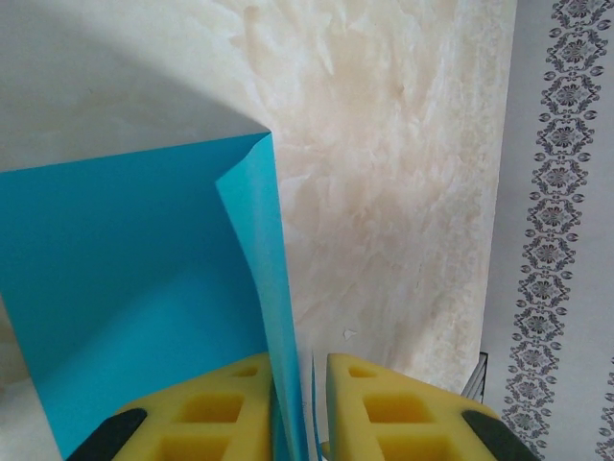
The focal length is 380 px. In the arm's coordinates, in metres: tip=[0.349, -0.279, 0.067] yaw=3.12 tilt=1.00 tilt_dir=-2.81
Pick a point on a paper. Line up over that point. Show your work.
Paper: pixel (135, 292)
Where the gripper would land: (180, 327)
Error right in the picture ≈ -0.014 m
Error up in the picture ≈ 0.016 m
Picture right, in the arm's axes = (cos(yaw), sin(yaw)) = (cos(3.12), sin(3.12)) = (-1.000, 0.022)
Picture up, in the arm's axes = (-sin(yaw), cos(yaw)) = (-0.022, -1.000)
Move = error right × picture right + error up × picture up = -0.014 × (-1.000, 0.022) + 0.016 × (-0.022, -1.000) = (0.014, -0.016) m
Goal = tip + move = (0.349, -0.279) + (0.014, -0.016) = (0.363, -0.295) m
Distance to move = √(0.014² + (-0.016)²) = 0.021 m
Lined up before moving (within 0.02 m)? 0.021 ≥ 0.02, so no
